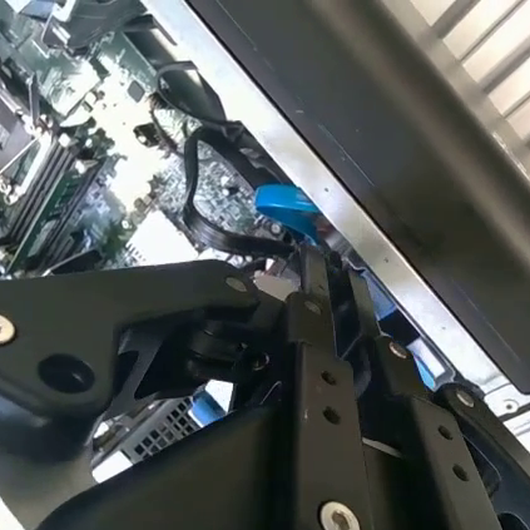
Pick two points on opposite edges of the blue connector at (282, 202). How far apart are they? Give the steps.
Real size ≈ 2.3 cm
Endpoints: (256, 188), (314, 220)
Size in pixels = √((314 − 256)² + (220 − 188)²) = 66 px
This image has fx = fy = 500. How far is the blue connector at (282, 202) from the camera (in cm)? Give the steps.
Depth = focal length × real size / size in pixels = 500 × 2.3 / 66 = 17.4 cm
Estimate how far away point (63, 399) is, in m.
0.066
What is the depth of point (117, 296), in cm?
9.0
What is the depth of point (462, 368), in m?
0.158
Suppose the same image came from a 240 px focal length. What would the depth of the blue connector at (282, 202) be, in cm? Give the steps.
Depth = focal length × real size / size in pixels = 240 × 2.3 / 66 = 8.4 cm
